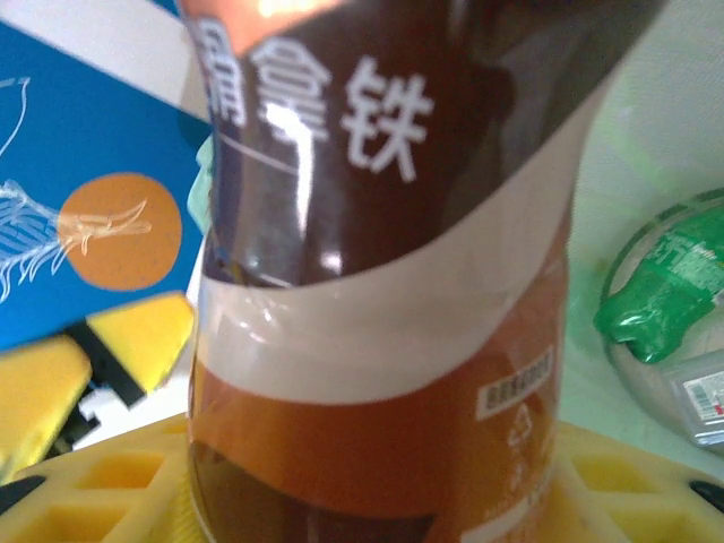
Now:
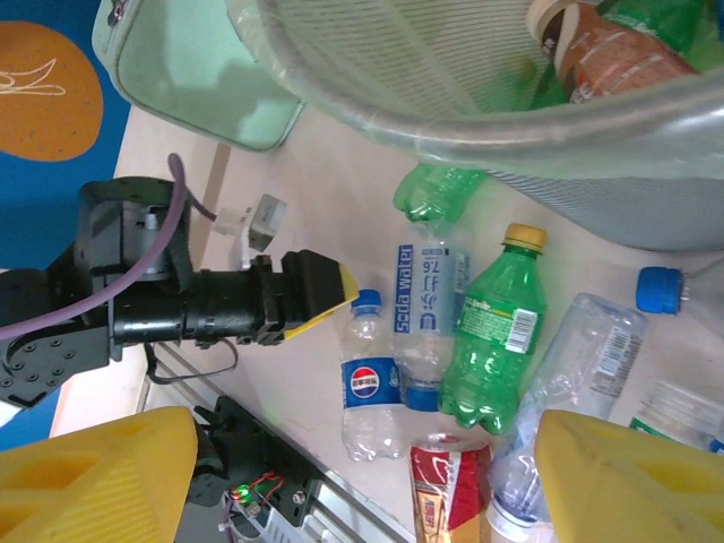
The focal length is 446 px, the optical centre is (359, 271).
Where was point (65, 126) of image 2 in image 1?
[148, 257]
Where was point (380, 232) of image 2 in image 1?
hidden
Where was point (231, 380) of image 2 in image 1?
hidden
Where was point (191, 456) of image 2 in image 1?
on the gripper
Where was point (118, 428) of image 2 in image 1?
on the gripper
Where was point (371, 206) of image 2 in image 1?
hidden
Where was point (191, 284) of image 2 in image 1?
moved
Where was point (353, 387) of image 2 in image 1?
out of view
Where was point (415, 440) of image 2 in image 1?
out of view
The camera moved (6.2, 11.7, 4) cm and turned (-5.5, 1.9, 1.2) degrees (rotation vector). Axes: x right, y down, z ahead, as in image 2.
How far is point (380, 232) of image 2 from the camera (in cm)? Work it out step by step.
Match in image 1: hidden, so can't triangulate
Depth ≈ 47.5 cm
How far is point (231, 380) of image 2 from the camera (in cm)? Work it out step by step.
Match in image 1: hidden, so can't triangulate
Depth ≈ 60.8 cm
